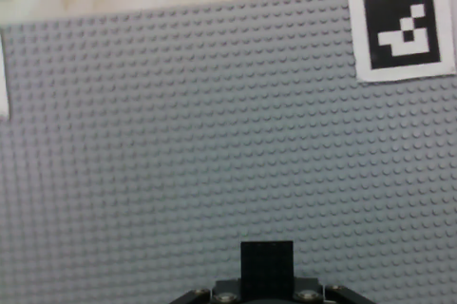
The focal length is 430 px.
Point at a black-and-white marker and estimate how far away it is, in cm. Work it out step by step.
Position in the image: (401, 28)
Edge pixels: (353, 42), (451, 33)
Span in the image = sqrt((451 - 353)^2 + (42 - 33)^2) = 98 px
True span: about 7.0 cm
Depth = focal length * true span / span in the image = 430 * 7.0 / 98 = 30.7 cm
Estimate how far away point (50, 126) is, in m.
0.294
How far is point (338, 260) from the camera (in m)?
0.303
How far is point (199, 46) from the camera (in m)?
0.298
